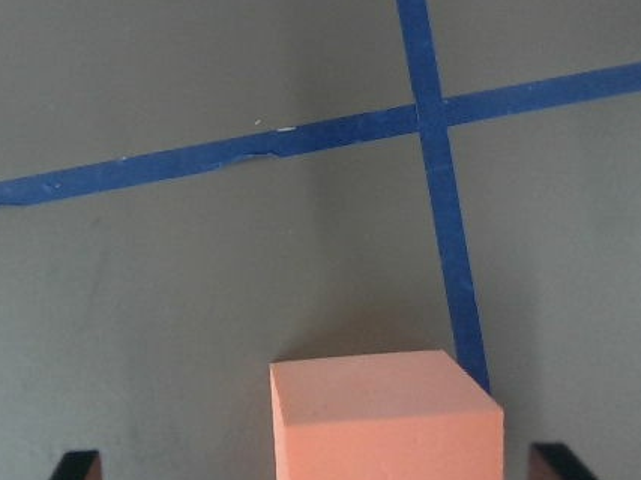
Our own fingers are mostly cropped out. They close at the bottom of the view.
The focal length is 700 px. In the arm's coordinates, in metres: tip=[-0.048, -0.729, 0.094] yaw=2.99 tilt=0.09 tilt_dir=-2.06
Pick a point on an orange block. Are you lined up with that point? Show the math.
Orange block: at (386, 438)
Going straight down, the gripper lands at: (301, 428)
Offset right in the image ≈ 0.023 m
Offset up in the image ≈ -0.004 m
Image right, in the arm's axes = (cos(yaw), sin(yaw)) = (cos(2.99), sin(2.99)) = (-0.989, 0.151)
Image up, in the arm's axes = (-sin(yaw), cos(yaw)) = (-0.151, -0.989)
Move = offset right × image right + offset up × image up = 0.023 × (-0.989, 0.151) + (-0.004) × (-0.151, -0.989) = (-0.022, 0.007) m
Goal = tip + move = (-0.048, -0.729) + (-0.022, 0.007) = (-0.070, -0.722) m
Length of the move = √((-0.022)² + 0.007²) = 0.023 m
Lined up (within 0.02 m)? 0.023 ≥ 0.02, so no
